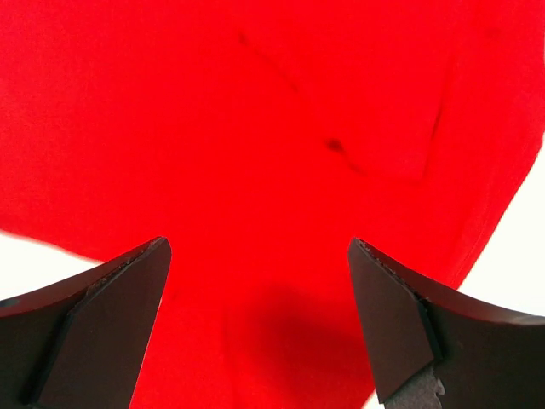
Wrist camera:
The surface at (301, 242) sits 24.2 centimetres from the camera.
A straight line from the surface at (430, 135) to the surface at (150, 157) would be 20.9 centimetres long.
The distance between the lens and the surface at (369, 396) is 23.1 centimetres.
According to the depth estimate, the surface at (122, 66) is 27.1 centimetres from the camera.
